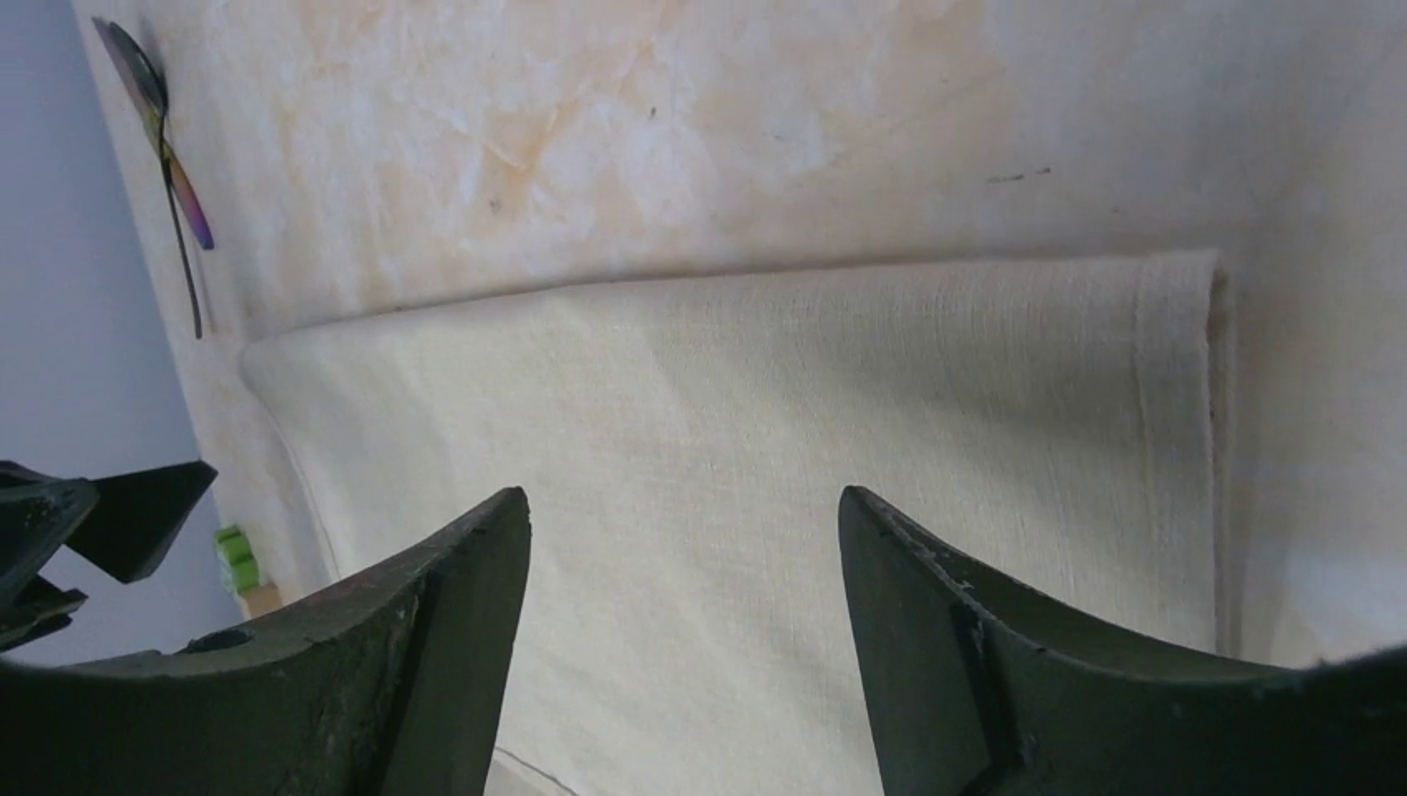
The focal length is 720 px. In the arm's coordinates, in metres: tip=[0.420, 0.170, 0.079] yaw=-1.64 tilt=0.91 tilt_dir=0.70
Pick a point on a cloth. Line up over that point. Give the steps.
Cloth: pixel (999, 390)
Spot straight below the gripper: (833, 439)
Gap right in the image ≈ 0.042 m
Gap up in the image ≈ 0.020 m
Image right, in the arm's axes = (cos(yaw), sin(yaw)) = (cos(-1.64), sin(-1.64)) = (-0.069, -0.998)
Image up, in the arm's axes = (-sin(yaw), cos(yaw)) = (0.998, -0.069)
Move = gap right × image right + gap up × image up = 0.042 × (-0.069, -0.998) + 0.020 × (0.998, -0.069) = (0.017, -0.043) m
Target = tip + move = (0.420, 0.170) + (0.017, -0.043) = (0.437, 0.127) m
Length of the move = √(0.017² + (-0.043)²) = 0.046 m
Lined up before the move (within 0.02 m)? 0.046 ≥ 0.02, so no
